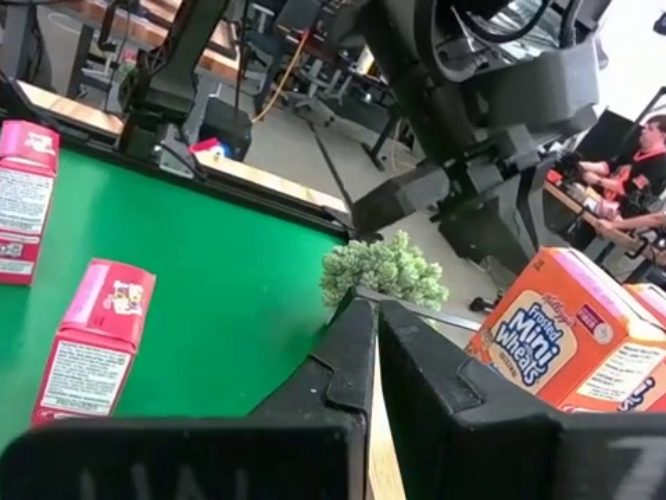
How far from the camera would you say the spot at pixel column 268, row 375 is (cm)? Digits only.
45.7

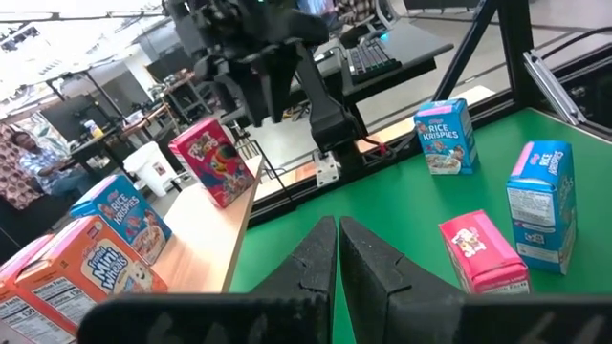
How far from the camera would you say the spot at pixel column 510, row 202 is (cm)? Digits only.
30.8

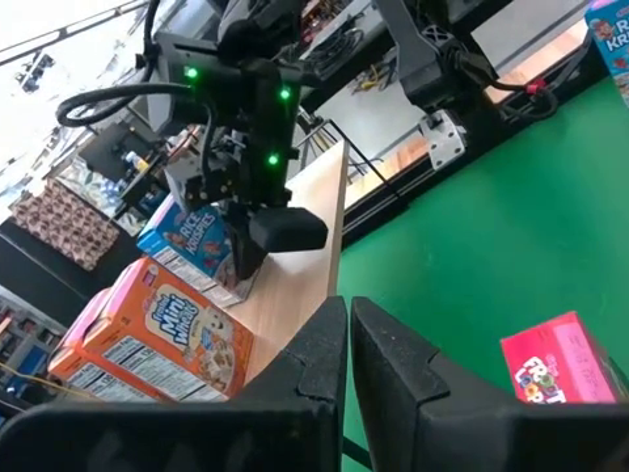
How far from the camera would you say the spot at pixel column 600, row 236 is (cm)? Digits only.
37.9

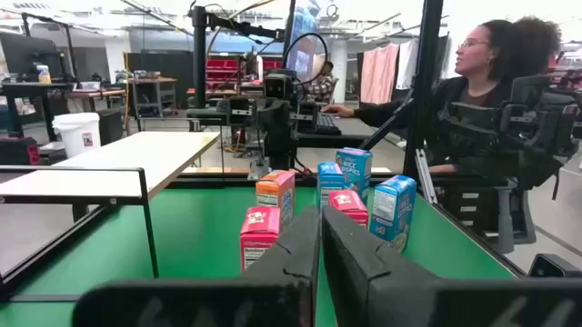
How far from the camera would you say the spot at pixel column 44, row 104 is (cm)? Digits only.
341.8

